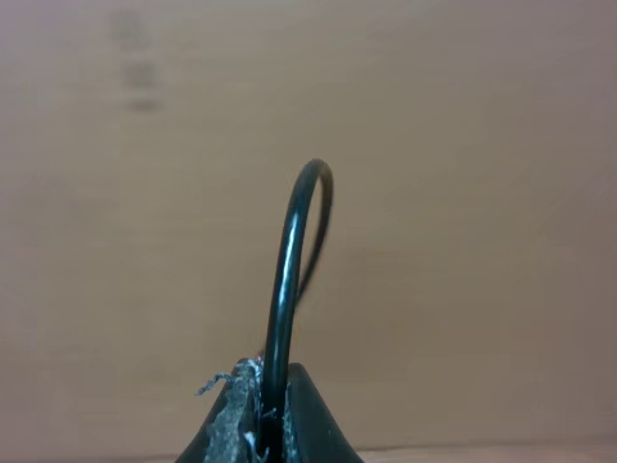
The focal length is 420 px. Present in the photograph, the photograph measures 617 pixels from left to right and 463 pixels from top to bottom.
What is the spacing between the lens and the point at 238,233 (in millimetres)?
405

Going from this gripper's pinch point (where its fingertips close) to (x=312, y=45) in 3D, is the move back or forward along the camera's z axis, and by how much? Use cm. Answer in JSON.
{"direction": "forward", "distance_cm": 22.6}

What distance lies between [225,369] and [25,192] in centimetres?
29.7

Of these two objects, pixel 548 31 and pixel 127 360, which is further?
pixel 127 360

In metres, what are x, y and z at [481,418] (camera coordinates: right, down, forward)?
(0.240, 0.262, 0.598)

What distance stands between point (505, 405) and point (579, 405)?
0.10m

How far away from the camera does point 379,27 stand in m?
0.32

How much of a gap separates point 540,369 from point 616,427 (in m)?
0.20

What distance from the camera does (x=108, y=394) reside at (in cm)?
51.7

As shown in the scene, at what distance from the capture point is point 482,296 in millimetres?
474

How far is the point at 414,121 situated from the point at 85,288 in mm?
366

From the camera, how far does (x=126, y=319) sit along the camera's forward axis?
0.45m

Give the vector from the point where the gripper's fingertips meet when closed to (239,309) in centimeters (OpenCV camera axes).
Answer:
(-7.0, 5.2, 36.3)

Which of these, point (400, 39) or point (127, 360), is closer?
point (400, 39)

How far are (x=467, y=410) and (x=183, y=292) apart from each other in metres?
0.42

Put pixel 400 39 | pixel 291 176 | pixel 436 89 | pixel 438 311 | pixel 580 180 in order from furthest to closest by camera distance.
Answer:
1. pixel 438 311
2. pixel 580 180
3. pixel 291 176
4. pixel 436 89
5. pixel 400 39

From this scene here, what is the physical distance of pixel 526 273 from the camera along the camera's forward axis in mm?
460

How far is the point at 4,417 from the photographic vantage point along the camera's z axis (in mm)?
525

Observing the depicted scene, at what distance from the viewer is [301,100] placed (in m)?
0.34

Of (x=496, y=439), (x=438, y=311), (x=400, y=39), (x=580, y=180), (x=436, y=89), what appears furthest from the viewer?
(x=496, y=439)

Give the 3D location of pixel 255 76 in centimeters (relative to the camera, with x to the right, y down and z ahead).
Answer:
(-4.3, -12.3, 32.9)

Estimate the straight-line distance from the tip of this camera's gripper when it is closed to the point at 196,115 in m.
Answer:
0.29

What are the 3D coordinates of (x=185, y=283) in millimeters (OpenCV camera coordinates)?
(-130, 55, 433)

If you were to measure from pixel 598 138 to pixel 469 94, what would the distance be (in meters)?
0.13

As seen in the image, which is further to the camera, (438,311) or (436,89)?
(438,311)

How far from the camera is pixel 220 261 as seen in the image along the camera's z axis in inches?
16.57

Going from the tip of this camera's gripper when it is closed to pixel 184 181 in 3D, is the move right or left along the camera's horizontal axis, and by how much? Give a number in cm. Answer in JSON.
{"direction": "left", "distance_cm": 10.6}
